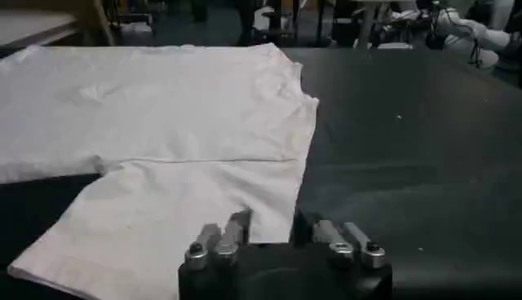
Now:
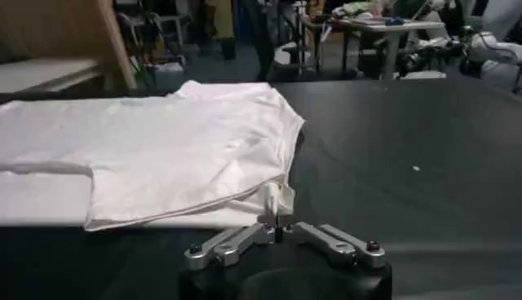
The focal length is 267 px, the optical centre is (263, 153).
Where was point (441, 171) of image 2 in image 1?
[417, 120]
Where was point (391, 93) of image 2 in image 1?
[376, 61]
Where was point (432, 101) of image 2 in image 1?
[409, 69]
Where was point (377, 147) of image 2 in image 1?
[369, 104]
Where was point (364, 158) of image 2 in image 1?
[360, 111]
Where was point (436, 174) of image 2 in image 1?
[414, 122]
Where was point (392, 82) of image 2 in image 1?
[376, 52]
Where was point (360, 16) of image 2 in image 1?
out of view
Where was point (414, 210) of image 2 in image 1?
[400, 145]
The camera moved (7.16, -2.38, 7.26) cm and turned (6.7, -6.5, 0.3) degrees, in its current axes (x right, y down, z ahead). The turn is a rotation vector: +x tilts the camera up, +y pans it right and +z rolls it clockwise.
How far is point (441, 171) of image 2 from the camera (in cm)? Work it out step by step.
Match in image 1: (417, 120)
Lens distortion: small
Without the rotation = (417, 120) rotated by (-6.7, 6.5, -0.3) degrees = (459, 149)
Disparity in y = 149 − 171 = -22 px
Pixels from centre = 149 − 153 = -4 px
Depth = (focal length × move down − pixels from centre × move ahead) ÷ disparity = (267 × (-2.38) − (-4) × 7.26) ÷ (-22) = (-635.46 − (-29.04)) ÷ (-22) = -606.42 ÷ (-22) = 27.6 cm
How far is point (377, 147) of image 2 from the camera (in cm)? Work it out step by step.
Match in image 1: (369, 104)
Lens distortion: small
Without the rotation = (369, 104) rotated by (-6.7, 6.5, -0.3) degrees = (404, 133)
Disparity in x = 404 − 377 = 27 px
Pixels from centre = 404 − 263 = 141 px
Depth = (focal length × move right − pixels from centre × move ahead) ÷ disparity = (267 × 7.16 − 141 × 7.26) ÷ 27 = (1911.72 − 1023.66) ÷ 27 = 888.06 ÷ 27 = 32.9 cm
